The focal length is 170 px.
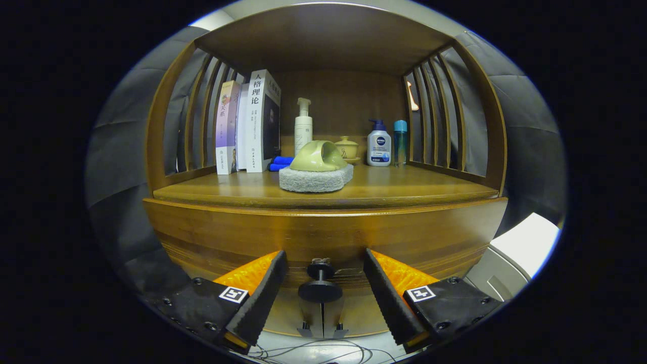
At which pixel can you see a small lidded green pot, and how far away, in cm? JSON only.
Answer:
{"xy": [347, 148], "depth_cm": 39.3}

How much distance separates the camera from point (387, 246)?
0.449 feet

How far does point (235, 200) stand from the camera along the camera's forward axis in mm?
141

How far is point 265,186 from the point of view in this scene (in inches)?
7.53

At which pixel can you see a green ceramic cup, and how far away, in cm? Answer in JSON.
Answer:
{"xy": [318, 156], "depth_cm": 17.1}

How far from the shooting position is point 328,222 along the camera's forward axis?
5.16 inches

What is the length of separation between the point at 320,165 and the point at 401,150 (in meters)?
0.32

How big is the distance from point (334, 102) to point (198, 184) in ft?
1.45

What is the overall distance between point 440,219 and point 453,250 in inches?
2.64

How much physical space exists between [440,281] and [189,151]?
40.0 centimetres

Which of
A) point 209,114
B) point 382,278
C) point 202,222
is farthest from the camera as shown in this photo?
point 209,114

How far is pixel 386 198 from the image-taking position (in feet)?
0.47

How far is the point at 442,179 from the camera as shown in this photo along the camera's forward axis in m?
0.23

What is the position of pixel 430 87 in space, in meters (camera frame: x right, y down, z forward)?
(0.265, -0.294, 0.276)

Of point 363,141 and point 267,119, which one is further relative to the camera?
point 363,141

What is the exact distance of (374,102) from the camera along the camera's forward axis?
1.443 feet

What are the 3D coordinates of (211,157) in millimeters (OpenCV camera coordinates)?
(-266, -82, 308)

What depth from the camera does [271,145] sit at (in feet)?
1.24

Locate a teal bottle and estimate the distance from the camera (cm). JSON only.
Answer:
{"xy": [400, 142], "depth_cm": 39.4}

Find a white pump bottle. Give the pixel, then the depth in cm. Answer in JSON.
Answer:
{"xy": [303, 127], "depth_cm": 36.9}
